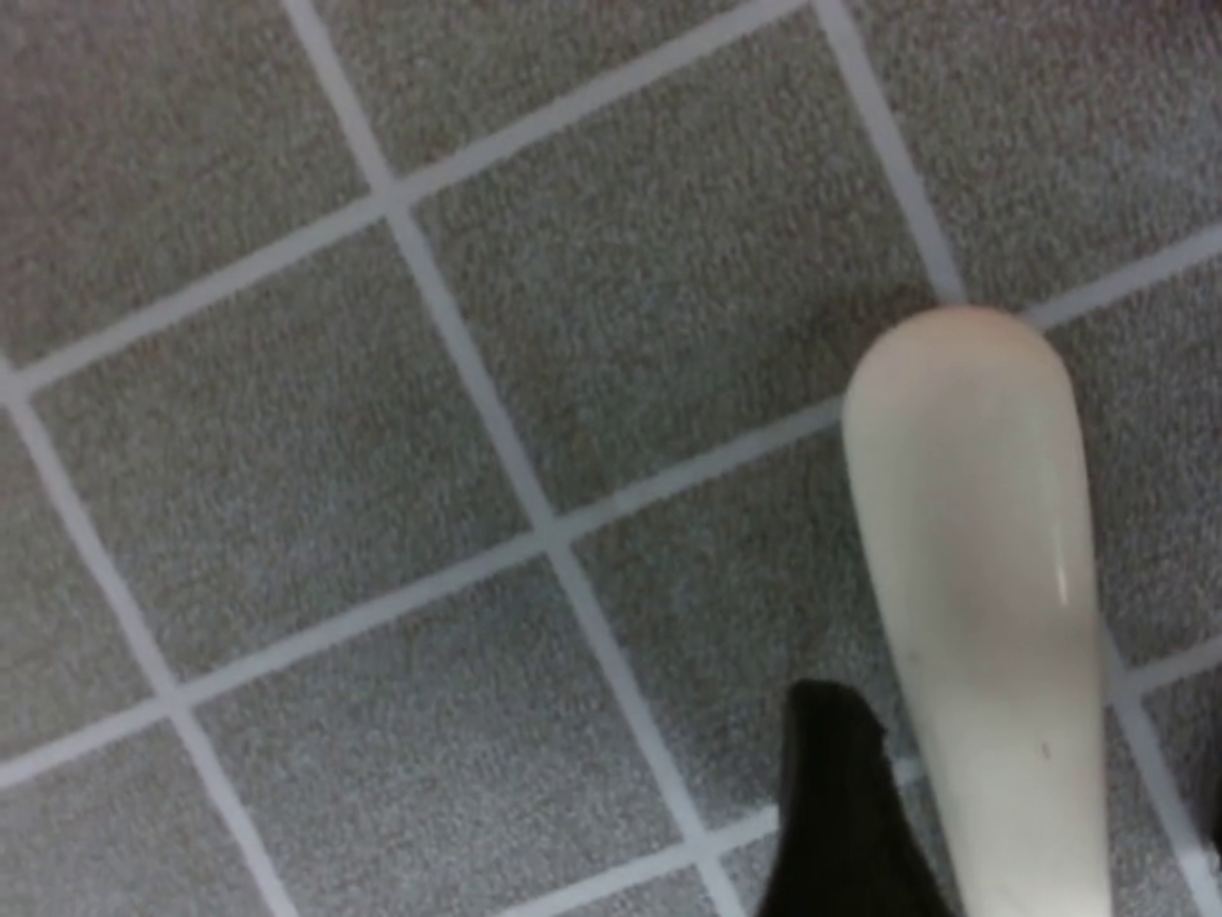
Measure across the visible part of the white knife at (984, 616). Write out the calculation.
True span ≈ 2.1 cm
Endpoints: (885, 629), (1097, 603)
Span in the image = √((1097 - 885)² + (629 - 603)²) = 214 px
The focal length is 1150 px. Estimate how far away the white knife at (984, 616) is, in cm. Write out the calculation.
Distance = focal length × true span / span in the image = 1150 × 2.1 / 214 = 11.3 cm
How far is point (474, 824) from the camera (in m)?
0.138
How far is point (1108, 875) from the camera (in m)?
0.123
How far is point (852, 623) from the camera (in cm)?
13.0
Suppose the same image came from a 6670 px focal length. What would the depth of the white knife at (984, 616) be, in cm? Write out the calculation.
Distance = focal length × true span / span in the image = 6670 × 2.1 / 214 = 65.5 cm
